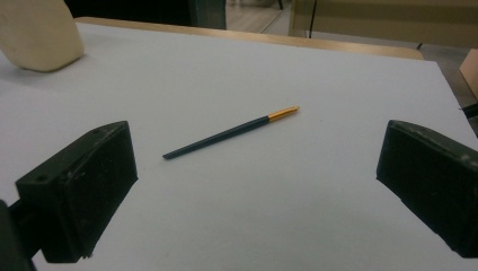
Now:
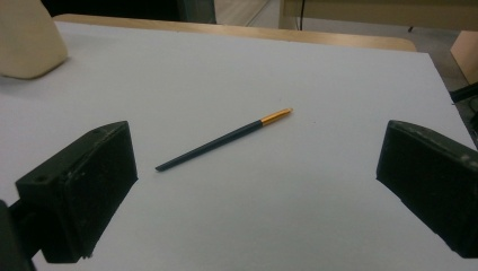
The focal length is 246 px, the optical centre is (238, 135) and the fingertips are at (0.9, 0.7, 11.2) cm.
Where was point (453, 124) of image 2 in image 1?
[460, 128]
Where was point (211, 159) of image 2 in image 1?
[217, 151]
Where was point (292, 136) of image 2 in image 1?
[298, 132]
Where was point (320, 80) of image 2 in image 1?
[327, 82]
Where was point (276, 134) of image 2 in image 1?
[282, 131]
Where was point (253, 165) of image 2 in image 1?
[258, 157]
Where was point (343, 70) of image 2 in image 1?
[350, 74]
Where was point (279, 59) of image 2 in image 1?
[287, 61]
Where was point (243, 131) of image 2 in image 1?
[250, 125]
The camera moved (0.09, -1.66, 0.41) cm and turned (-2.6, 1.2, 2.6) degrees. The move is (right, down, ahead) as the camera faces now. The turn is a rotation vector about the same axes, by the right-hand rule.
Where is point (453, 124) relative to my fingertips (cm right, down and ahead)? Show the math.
In image 1: (460, 128)
Lens distortion: small
Corrected for the turn = (460, 128) rotated by (2.6, -1.2, -2.6) degrees = (451, 107)
Parallax in y = 107 − 124 = -17 px
Pixels from centre = 107 − 135 = -28 px
Depth = (focal length × move down − pixels from centre × move ahead) ÷ parallax = (246 × (-1.66) − (-28) × 0.41) ÷ (-17) = (-408.36 − (-11.48)) ÷ (-17) = -396.88 ÷ (-17) = 23.3 cm
Right of the camera ≈ 20.6 cm
Down from the camera ≈ -1.0 cm
Offset = (right, down, depth) − fingertips = (20.6, -1.0, 23.3) − (0.9, 0.7, 11.2) = (19.7, -1.7, 12.1) cm
If I closed now, would that point be between the fingertips? no
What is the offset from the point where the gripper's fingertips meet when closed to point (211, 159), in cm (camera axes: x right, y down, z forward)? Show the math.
In image 1: (217, 151)
Lens distortion: small
Corrected for the turn = (217, 151) rotated by (2.6, -1.2, -2.6) degrees = (212, 141)
Parallax in y = 141 − 159 = -18 px
Pixels from centre = 141 − 135 = 6 px
Depth = (focal length × move down − pixels from centre × move ahead) ÷ parallax = (246 × (-1.66) − 6 × 0.41) ÷ (-18) = (-408.36 − 2.46) ÷ (-18) = -410.82 ÷ (-18) = 22.8 cm
Right of the camera = (x − centre x) × depth ÷ focal length = (211 − 238) × 22.8 ÷ 246 = -2.5 cm
Down from the camera = (y − centre y) × depth ÷ focal length = (159 − 135) × 22.8 ÷ 246 = 2.2 cm
Offset = (right, down, depth) − fingertips = (-2.5, 2.2, 22.8) − (0.9, 0.7, 11.2) = (-3.4, 1.5, 11.6) cm
If I closed now, would that point be between the fingertips? no
